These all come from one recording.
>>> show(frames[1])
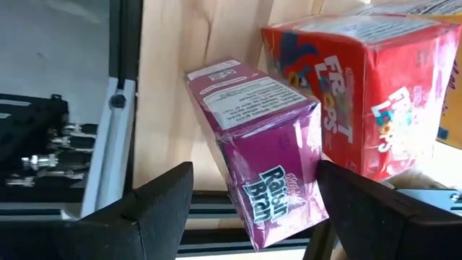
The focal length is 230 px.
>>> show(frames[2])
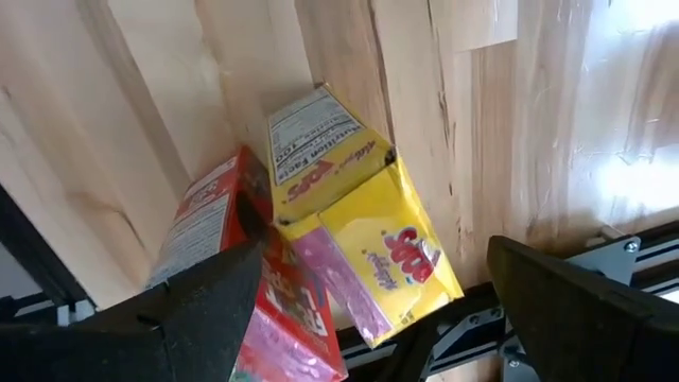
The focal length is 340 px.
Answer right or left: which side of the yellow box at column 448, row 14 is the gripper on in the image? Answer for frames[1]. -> Left.
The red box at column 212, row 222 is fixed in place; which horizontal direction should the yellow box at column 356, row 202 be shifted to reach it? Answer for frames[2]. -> Left.
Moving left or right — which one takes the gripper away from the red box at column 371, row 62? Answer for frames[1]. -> Left.
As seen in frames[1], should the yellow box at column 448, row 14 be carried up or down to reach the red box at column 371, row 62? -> Down.
